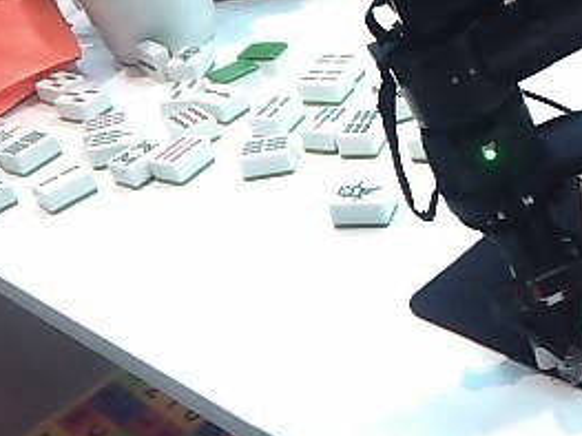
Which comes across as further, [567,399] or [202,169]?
[202,169]

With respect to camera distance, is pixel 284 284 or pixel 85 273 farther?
pixel 85 273

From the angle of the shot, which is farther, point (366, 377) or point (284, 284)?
point (284, 284)

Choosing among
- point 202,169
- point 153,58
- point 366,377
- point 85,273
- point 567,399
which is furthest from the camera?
point 153,58

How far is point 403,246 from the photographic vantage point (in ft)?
2.299

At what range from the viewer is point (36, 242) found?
2.763ft

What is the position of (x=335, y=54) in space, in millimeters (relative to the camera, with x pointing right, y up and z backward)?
(42, 155, -954)

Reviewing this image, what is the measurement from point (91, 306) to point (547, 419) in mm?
353

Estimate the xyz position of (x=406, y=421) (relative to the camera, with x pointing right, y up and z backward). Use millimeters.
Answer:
(64, -114, -562)

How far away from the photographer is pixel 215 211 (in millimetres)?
810

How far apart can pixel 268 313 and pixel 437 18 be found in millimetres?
283

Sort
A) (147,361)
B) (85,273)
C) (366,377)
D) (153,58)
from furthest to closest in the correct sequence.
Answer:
1. (153,58)
2. (85,273)
3. (147,361)
4. (366,377)

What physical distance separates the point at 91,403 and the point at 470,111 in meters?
1.207

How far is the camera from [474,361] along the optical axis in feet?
1.918

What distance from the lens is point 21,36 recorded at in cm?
110.3

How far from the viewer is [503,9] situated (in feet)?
1.527

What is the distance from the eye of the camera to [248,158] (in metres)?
0.827

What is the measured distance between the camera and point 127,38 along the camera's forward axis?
1.090 meters

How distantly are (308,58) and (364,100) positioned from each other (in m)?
0.139

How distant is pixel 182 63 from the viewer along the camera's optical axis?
1040 mm

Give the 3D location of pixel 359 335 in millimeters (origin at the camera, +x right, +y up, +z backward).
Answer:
(43, -74, -634)

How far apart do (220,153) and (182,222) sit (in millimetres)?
100

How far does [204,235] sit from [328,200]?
3.85 inches
